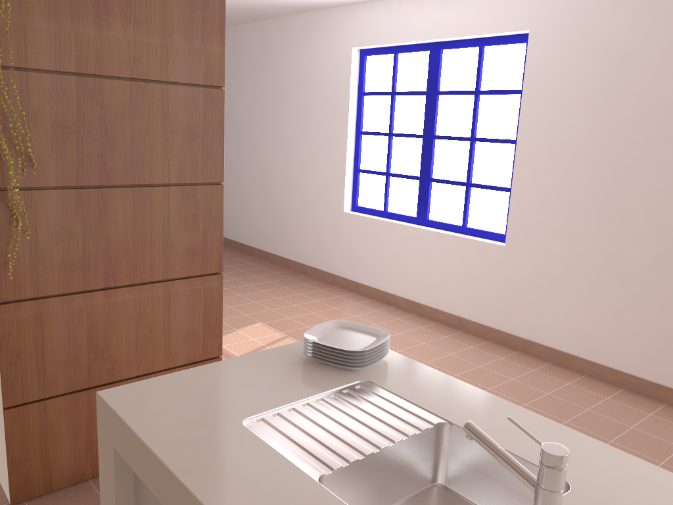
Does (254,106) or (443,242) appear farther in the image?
(254,106)

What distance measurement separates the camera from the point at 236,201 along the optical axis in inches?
266

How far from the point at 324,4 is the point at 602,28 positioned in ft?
8.15

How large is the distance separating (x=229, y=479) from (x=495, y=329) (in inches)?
133

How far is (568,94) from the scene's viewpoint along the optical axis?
3.64 meters

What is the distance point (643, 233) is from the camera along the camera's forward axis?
133 inches

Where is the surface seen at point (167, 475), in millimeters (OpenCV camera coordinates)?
(-330, 435, 1140)

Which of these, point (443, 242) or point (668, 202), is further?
point (443, 242)

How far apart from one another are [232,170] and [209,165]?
4360 mm

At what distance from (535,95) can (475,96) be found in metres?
0.56

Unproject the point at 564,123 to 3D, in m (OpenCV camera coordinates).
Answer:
(1.44, -0.81, 3.67)

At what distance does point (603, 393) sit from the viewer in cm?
346

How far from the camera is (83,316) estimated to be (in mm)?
2247

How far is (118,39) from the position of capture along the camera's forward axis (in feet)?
7.01

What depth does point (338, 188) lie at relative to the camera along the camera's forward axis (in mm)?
5370

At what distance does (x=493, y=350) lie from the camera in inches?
160

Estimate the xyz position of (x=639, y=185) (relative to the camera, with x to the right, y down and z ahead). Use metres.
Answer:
(1.75, -0.39, 3.37)

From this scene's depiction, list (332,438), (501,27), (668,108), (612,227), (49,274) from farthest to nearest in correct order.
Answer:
(501,27) > (612,227) > (668,108) > (49,274) > (332,438)

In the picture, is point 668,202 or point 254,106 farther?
point 254,106

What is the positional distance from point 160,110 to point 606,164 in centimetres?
261

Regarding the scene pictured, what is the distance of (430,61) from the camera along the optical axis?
4.54m

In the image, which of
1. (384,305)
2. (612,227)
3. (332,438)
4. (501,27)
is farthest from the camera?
(384,305)

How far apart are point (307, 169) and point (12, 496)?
4.01 m
